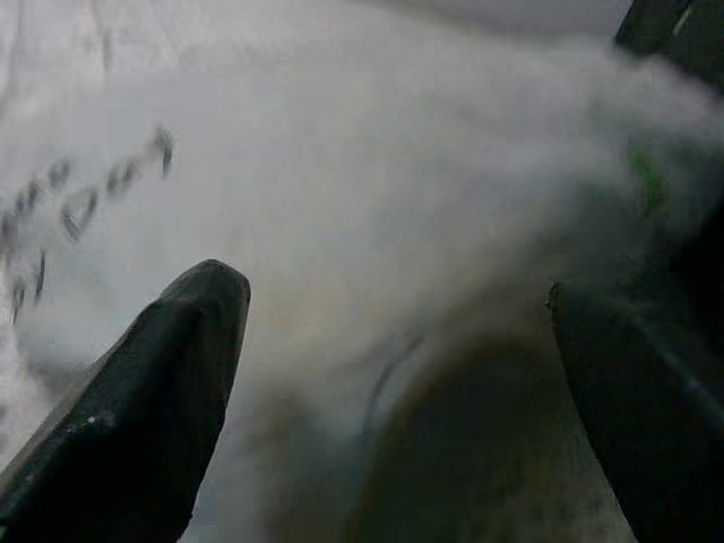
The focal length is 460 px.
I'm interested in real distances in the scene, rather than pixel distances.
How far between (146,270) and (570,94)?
0.810ft

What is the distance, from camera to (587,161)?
0.231m

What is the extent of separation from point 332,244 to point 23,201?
0.155 meters

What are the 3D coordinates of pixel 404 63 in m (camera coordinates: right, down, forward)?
(0.023, -0.113, 0.261)

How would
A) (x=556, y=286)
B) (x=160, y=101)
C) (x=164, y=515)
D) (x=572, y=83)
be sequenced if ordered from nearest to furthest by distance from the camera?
(x=164, y=515)
(x=556, y=286)
(x=160, y=101)
(x=572, y=83)

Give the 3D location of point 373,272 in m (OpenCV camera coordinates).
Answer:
(0.003, 0.002, 0.146)

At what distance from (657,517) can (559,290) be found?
0.157 feet

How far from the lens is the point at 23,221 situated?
20.3 cm

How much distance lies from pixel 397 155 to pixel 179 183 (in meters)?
0.085

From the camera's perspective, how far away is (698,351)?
0.065 meters

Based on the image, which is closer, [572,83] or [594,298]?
[594,298]

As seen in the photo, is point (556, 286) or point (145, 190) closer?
point (556, 286)

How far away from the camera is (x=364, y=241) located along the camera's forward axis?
0.503ft

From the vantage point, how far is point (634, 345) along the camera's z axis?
72 millimetres

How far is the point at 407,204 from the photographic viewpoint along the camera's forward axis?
16.9 cm

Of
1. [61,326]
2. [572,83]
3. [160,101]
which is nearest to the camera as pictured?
[61,326]

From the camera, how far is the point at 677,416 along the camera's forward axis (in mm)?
63

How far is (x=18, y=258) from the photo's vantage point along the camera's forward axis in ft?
0.656

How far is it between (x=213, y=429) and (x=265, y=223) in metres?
0.086

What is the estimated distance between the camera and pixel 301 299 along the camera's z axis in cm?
13.6

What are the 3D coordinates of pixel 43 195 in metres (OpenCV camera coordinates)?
(-0.140, -0.031, 0.204)

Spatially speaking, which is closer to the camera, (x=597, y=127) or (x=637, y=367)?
(x=637, y=367)
